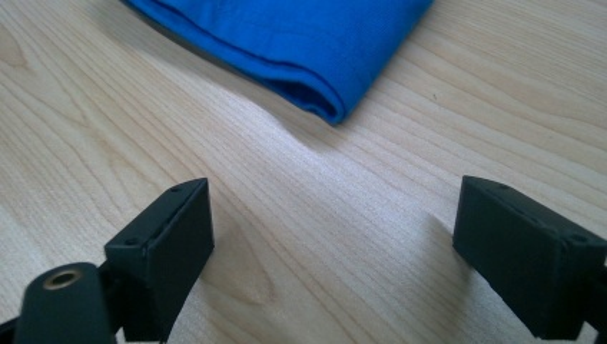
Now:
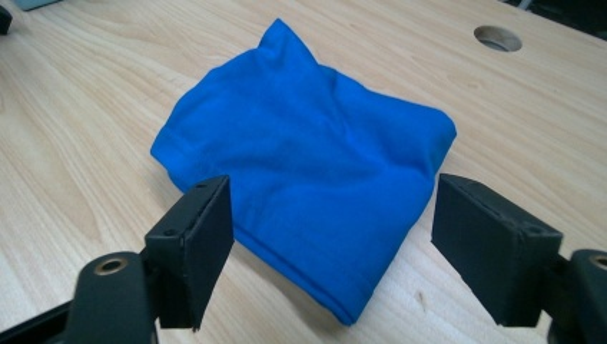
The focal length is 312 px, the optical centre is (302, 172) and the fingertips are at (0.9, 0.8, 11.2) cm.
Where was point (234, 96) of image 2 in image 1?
out of view
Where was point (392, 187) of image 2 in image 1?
out of view
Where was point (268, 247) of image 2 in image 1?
[232, 44]
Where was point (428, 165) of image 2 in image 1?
out of view
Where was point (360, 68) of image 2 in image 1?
out of view
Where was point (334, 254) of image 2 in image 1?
[314, 32]
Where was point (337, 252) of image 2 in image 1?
[318, 30]
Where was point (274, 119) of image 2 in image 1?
out of view
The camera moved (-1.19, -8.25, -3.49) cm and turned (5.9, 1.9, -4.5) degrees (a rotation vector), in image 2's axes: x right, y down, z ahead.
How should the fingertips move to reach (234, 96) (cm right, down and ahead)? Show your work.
Match in image 1: out of view, so can't triangulate
Depth ~ 19.9 cm
Right of the camera = (x - centre x) * depth / focal length = (234 - 302) * 19.9 / 312 = -4.3 cm
Down from the camera = (y - centre y) * depth / focal length = (96 - 172) * 19.9 / 312 = -4.8 cm
From the fingertips = (right, down, depth) - fingertips = (-4.3, -4.8, 19.9) - (0.9, 0.8, 11.2) = (-5.2, -5.6, 8.7) cm
Would closing now pinch that exact spot? no
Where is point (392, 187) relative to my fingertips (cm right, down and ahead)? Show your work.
Match in image 1: out of view, so can't triangulate
Depth ~ 18.9 cm
Right of the camera = (x - centre x) * depth / focal length = (392 - 302) * 18.9 / 312 = 5.5 cm
Down from the camera = (y - centre y) * depth / focal length = (187 - 172) * 18.9 / 312 = 0.9 cm
From the fingertips = (right, down, depth) - fingertips = (5.5, 0.9, 18.9) - (0.9, 0.8, 11.2) = (4.6, 0.1, 7.7) cm
Would closing now pinch that exact spot? no
